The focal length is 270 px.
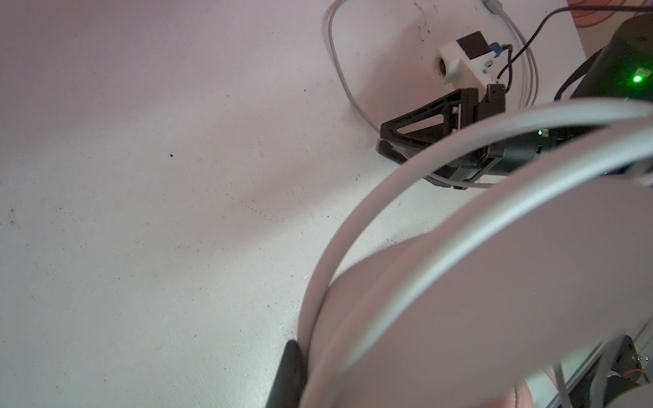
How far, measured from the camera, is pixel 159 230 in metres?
0.24

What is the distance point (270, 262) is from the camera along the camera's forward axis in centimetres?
27.7

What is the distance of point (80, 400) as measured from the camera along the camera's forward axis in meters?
0.21

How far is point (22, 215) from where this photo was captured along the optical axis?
7.92 inches

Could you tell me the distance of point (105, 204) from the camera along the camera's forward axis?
0.733ft

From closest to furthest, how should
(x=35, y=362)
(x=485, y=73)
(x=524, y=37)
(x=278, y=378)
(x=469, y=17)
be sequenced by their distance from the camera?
1. (x=278, y=378)
2. (x=35, y=362)
3. (x=485, y=73)
4. (x=469, y=17)
5. (x=524, y=37)

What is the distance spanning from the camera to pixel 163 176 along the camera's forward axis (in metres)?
0.24

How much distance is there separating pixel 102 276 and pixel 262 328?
149mm

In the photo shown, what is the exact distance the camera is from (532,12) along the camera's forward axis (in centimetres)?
44.8

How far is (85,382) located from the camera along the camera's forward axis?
0.21 meters

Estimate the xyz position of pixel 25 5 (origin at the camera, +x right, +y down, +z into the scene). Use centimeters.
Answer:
(-25.1, -15.4, 20.7)

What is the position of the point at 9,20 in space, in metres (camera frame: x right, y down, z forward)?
(-0.260, -0.140, 0.203)

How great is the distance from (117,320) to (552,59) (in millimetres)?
662

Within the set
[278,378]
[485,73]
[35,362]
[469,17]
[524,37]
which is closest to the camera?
[278,378]

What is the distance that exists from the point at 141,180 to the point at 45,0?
161 millimetres

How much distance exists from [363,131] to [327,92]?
59 millimetres

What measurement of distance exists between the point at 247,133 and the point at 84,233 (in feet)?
0.54

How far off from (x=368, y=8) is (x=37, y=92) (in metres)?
0.34

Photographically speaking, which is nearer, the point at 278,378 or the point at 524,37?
the point at 278,378

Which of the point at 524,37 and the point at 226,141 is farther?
the point at 524,37

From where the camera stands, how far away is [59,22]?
216 millimetres

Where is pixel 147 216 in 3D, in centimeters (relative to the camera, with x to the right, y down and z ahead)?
(-16.2, 1.0, 23.5)

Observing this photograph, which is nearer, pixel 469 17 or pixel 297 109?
pixel 297 109
